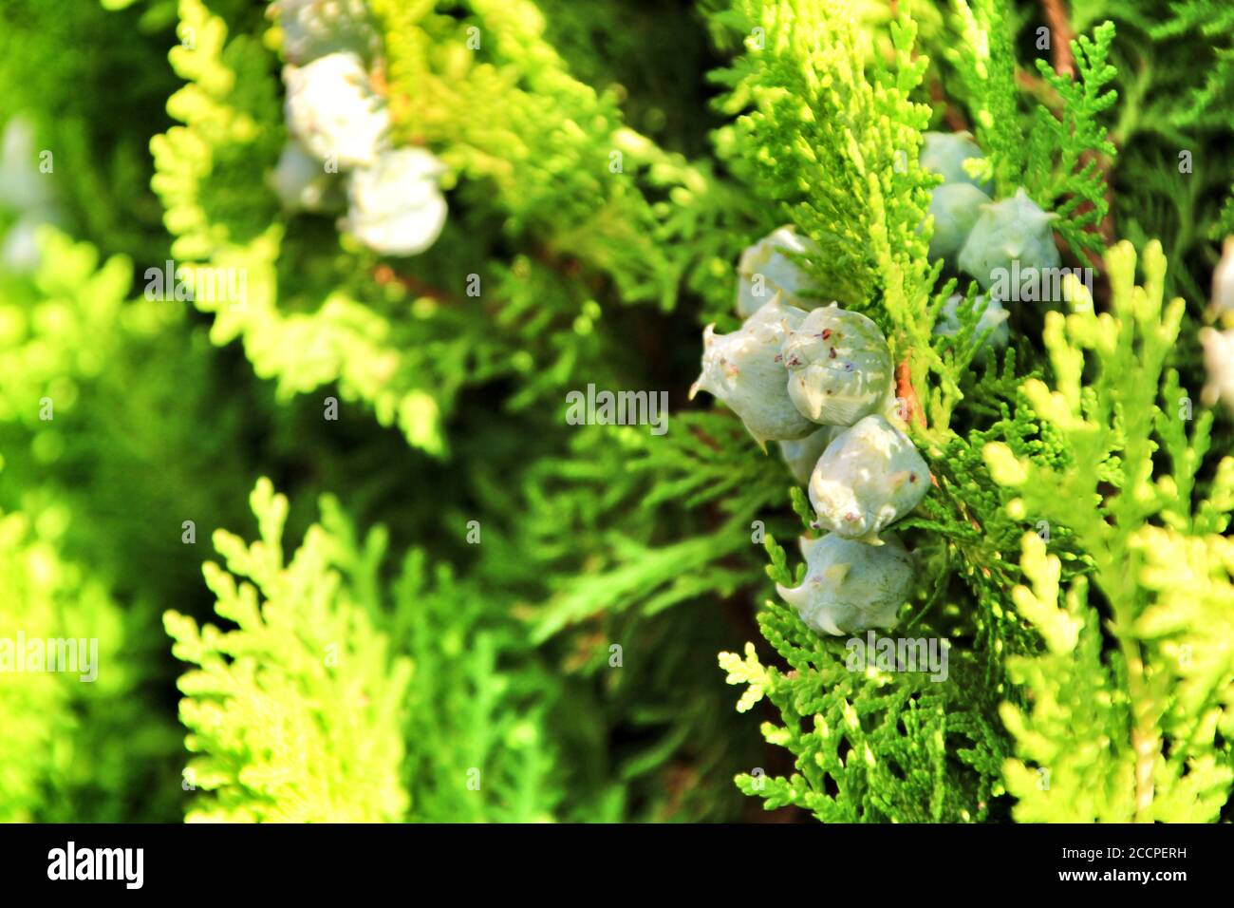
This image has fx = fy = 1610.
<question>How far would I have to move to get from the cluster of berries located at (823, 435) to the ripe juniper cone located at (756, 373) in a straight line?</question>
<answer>13 mm</answer>
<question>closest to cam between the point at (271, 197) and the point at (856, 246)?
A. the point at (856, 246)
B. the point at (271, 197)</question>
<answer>A</answer>
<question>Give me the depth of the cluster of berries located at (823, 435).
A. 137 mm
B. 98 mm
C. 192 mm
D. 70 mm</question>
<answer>C</answer>
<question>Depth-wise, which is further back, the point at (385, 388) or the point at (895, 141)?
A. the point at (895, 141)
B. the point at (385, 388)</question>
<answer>B</answer>
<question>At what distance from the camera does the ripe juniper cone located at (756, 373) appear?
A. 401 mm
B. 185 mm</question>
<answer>B</answer>
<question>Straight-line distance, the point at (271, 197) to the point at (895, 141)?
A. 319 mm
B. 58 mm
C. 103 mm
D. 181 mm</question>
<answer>C</answer>
